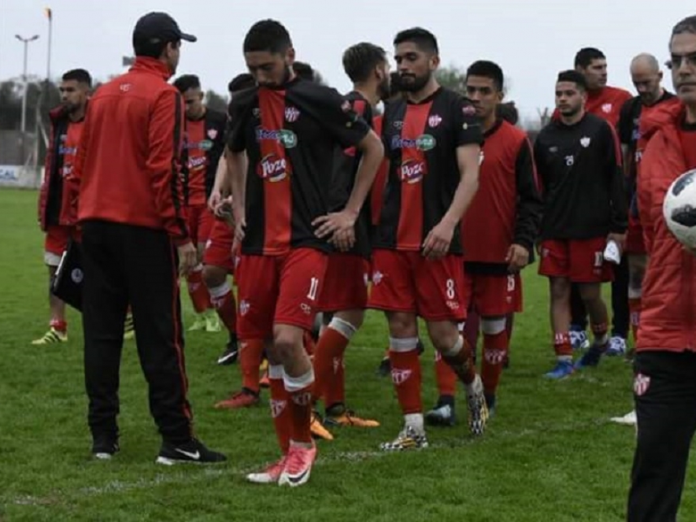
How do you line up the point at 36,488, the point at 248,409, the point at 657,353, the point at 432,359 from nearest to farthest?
the point at 657,353 < the point at 36,488 < the point at 248,409 < the point at 432,359

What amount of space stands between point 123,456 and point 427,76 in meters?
2.82

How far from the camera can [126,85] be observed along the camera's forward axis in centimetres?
1243

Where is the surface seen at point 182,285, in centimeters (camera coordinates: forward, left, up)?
(3269, 234, -35)

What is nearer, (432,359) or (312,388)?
(312,388)

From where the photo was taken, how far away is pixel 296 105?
11.8m

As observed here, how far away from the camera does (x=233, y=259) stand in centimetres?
1803

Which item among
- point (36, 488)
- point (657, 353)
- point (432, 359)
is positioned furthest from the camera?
point (432, 359)

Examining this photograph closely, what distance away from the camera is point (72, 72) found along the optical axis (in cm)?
1994

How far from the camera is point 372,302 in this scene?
13.6 meters

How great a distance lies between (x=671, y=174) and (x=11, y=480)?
474 centimetres

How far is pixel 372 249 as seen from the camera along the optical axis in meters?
14.4

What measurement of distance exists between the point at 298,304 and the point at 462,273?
2.43 m

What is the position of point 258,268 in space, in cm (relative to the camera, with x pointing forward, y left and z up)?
(1191, 46, -4)

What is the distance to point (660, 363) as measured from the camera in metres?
8.11

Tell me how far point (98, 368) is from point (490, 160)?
3.98 metres

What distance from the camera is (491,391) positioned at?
1576cm

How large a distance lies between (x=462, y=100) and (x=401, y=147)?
17.7 inches

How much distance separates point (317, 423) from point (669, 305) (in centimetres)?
645

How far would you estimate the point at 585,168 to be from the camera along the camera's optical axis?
1904cm

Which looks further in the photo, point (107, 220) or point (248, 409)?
point (248, 409)

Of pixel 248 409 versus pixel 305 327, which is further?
pixel 248 409

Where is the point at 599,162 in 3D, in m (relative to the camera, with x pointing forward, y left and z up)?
(19.04, -2.07, 0.81)
